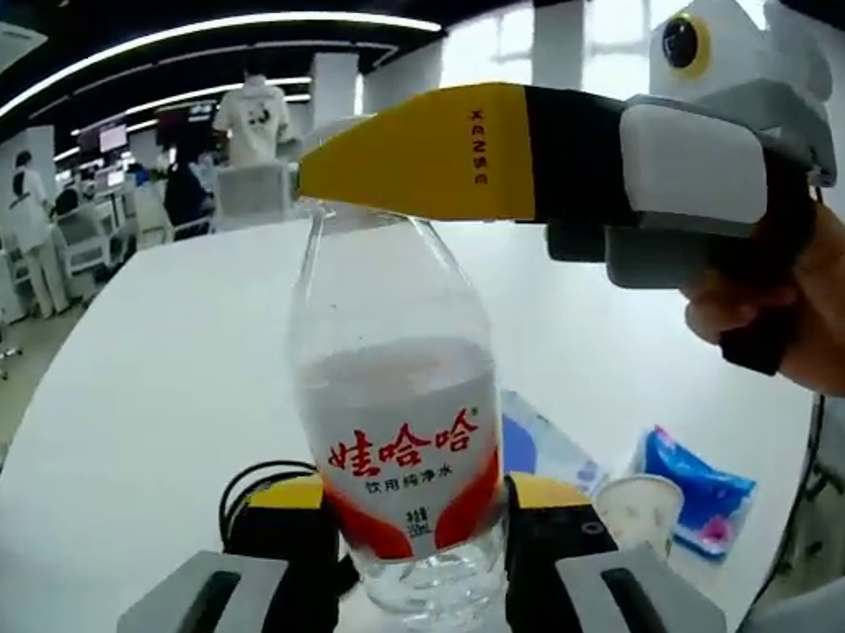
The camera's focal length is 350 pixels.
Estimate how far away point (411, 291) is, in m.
0.078
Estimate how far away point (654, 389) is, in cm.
35.1
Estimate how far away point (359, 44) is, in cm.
382.8
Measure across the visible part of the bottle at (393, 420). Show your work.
Real size: about 4.7 cm
Edges: (307, 432), (498, 407)
Size in the image = sqrt((498 - 307)^2 + (432 - 407)^2) = 193 px
